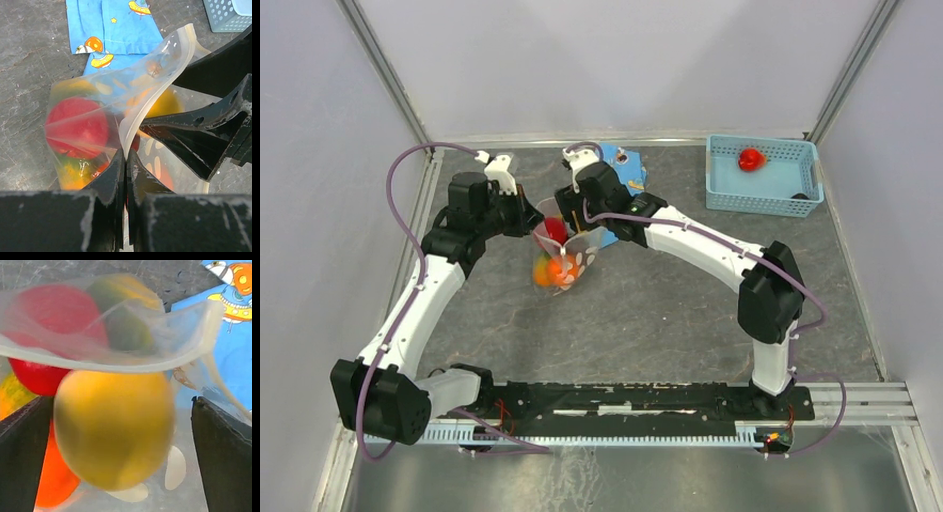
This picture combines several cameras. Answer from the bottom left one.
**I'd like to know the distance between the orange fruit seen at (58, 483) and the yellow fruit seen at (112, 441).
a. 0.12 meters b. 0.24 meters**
a

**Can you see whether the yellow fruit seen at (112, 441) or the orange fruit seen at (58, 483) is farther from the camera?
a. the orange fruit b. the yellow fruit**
a

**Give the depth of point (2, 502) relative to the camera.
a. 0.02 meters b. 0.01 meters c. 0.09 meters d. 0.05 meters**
c

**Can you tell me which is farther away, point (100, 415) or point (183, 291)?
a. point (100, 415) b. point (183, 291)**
b

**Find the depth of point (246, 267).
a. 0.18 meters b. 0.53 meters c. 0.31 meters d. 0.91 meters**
c

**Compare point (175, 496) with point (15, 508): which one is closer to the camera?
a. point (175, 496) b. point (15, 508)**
b

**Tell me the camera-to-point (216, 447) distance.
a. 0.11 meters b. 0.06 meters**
a

